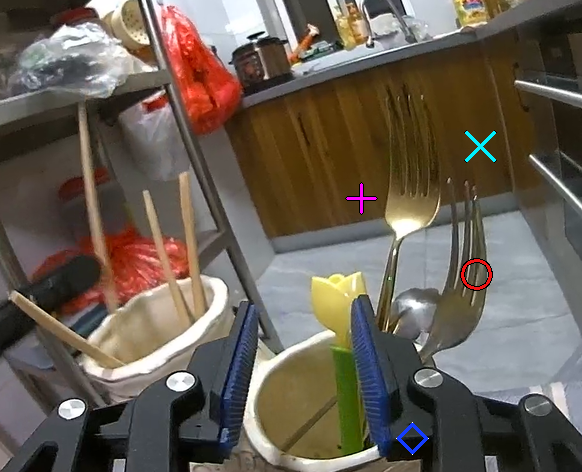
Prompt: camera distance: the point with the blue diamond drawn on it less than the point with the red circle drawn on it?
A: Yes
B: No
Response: A

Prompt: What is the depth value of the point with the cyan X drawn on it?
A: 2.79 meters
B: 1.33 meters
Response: B

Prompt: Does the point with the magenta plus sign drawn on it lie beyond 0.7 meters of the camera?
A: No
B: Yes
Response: B

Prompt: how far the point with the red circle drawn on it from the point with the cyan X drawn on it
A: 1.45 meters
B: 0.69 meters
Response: A

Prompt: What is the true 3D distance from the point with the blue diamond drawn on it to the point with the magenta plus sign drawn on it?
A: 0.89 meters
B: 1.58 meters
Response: B

